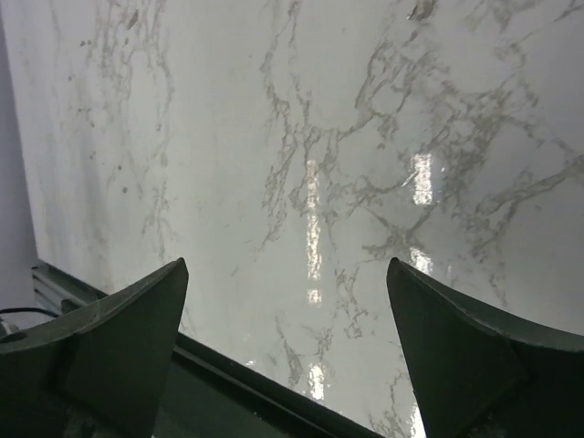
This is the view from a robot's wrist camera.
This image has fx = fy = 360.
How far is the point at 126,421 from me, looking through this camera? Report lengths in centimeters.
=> around 9.6 cm
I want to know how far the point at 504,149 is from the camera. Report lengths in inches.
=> around 5.8 in
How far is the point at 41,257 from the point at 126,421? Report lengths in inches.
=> around 28.5 in
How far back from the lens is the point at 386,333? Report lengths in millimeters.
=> around 197 mm
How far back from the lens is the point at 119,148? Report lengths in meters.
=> around 0.383 m
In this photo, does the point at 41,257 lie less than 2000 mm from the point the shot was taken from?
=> yes
